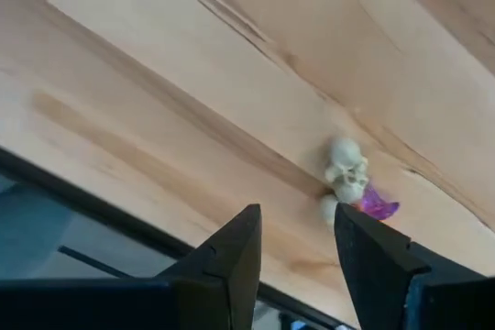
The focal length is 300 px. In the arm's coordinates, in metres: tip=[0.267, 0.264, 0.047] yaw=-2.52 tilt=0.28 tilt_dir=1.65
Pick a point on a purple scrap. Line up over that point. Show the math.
Purple scrap: pixel (376, 202)
Spot straight below the gripper: (309, 146)
Gap right in the picture: about 0.039 m
Gap up in the picture: about -0.033 m
Picture right, in the arm's axes = (cos(yaw), sin(yaw)) = (cos(-2.52), sin(-2.52)) = (-0.813, -0.582)
Picture up, in the arm's axes = (-sin(yaw), cos(yaw)) = (0.582, -0.813)
Move = gap right * picture right + gap up * picture up = 0.039 * (-0.813, -0.582) + (-0.033) * (0.582, -0.813) = (-0.051, 0.004) m
Target = tip + move = (0.267, 0.264) + (-0.051, 0.004) = (0.216, 0.268) m
Length of the move = sqrt((-0.051)^2 + 0.004^2) = 0.051 m
Lined up to begin with (within 0.02 m)? 0.051 >= 0.02, so no
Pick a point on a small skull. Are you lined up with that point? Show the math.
Small skull: pixel (346, 171)
Spot straight below the gripper: (309, 146)
Gap right in the picture: about 0.020 m
Gap up in the picture: about -0.013 m
Picture right, in the arm's axes = (cos(yaw), sin(yaw)) = (cos(-2.52), sin(-2.52)) = (-0.813, -0.582)
Picture up, in the arm's axes = (-sin(yaw), cos(yaw)) = (0.582, -0.813)
Move = gap right * picture right + gap up * picture up = 0.020 * (-0.813, -0.582) + (-0.013) * (0.582, -0.813) = (-0.024, -0.001) m
Target = tip + move = (0.267, 0.264) + (-0.024, -0.001) = (0.243, 0.263) m
Length of the move = sqrt((-0.024)^2 + (-0.001)^2) = 0.024 m
Lined up (within 0.02 m)? 0.024 >= 0.02, so no
